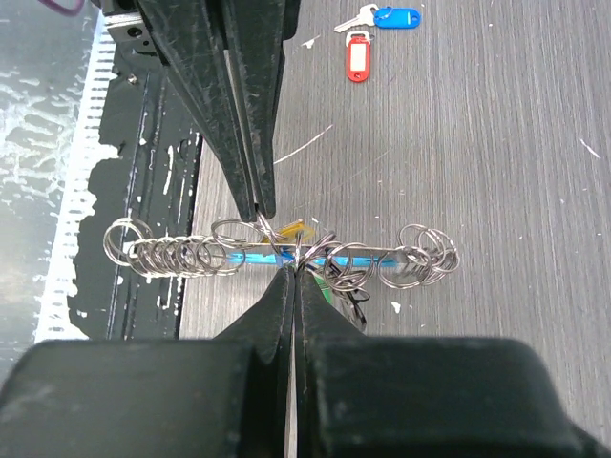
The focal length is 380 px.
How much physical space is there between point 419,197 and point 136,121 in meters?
0.288

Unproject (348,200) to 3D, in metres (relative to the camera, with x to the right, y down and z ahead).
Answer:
(0.045, -0.030, 0.352)

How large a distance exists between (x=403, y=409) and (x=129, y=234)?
36.3 cm

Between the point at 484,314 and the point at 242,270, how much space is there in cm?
21.7

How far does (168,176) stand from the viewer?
363mm

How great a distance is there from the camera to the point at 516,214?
34.4 cm

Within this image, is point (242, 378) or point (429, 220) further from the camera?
point (429, 220)

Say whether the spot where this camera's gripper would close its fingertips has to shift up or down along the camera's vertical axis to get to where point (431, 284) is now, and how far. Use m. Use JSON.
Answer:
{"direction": "down", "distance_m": 0.028}

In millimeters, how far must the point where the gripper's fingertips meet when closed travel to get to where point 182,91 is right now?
89

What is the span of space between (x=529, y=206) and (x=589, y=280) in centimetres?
8.1

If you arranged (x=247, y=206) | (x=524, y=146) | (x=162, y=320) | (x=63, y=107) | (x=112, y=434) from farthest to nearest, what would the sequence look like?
(x=63, y=107), (x=524, y=146), (x=162, y=320), (x=247, y=206), (x=112, y=434)

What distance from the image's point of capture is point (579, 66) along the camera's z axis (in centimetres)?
37.2

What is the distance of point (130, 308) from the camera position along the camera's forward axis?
1.110 feet

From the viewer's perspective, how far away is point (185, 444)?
0.029m

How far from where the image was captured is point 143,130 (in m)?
0.373

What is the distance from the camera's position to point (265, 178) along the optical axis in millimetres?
136

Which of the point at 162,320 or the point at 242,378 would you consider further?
the point at 162,320

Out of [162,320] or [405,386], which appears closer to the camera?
[405,386]

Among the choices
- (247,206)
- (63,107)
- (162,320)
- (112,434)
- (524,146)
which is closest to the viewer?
(112,434)

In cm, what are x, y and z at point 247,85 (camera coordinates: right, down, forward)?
(-1.7, -4.7, 11.8)

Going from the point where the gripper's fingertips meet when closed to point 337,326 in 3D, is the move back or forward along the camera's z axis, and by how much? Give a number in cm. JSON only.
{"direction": "back", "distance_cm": 6.1}

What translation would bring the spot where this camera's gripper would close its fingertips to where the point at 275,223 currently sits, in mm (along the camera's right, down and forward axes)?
(-21, -27, 200)

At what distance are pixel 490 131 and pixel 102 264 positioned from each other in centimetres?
39.0

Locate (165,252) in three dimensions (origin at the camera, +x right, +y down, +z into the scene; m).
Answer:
(-0.065, 0.009, 0.181)

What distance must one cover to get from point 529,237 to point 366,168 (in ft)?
0.528

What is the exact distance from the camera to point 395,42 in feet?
1.265

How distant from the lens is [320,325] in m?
0.089
